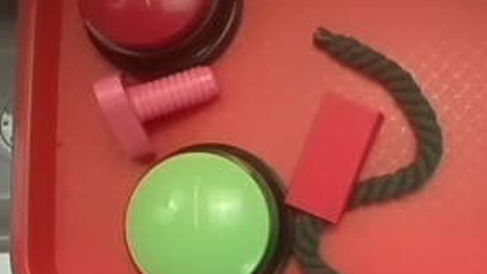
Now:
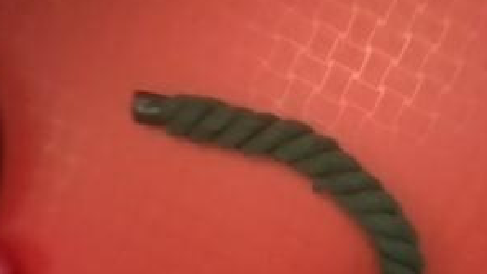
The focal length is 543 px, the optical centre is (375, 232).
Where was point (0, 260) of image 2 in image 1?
[216, 83]
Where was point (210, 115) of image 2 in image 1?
[354, 47]
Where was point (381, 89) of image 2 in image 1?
[444, 65]
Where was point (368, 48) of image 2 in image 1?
[444, 43]
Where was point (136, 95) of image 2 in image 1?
[318, 29]
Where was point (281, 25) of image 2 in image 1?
[403, 19]
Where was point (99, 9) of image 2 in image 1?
out of view
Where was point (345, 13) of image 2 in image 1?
[437, 24]
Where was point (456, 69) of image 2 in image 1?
[484, 68]
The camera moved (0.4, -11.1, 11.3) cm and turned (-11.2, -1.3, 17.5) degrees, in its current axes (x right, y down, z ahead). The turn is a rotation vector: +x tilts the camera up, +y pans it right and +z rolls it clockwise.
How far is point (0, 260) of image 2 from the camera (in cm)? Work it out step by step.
Same point in image 1: (216, 83)
Lens distortion: too large to triangulate
Depth: about 15.2 cm
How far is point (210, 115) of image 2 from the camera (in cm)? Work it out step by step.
Same point in image 1: (354, 47)
Lens distortion: small
Without the rotation = (354, 47) rotated by (11.2, 1.3, -17.5) degrees = (288, -64)
Shift in y = -64 - 115 = -179 px
Pixels from centre = -64 - 232 = -296 px
Depth = (focal length * move down - pixels from centre * move ahead) / shift = (543 * (-11.1) - (-296) * 11.3) / (-179) = (-6027.3 - (-3344.8)) / (-179) = -2682.5 / (-179) = 15.0 cm
